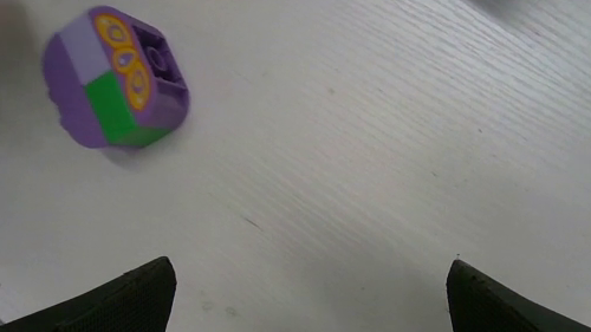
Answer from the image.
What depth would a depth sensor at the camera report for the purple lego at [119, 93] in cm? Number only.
22.7
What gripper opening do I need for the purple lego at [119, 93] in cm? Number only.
6.4
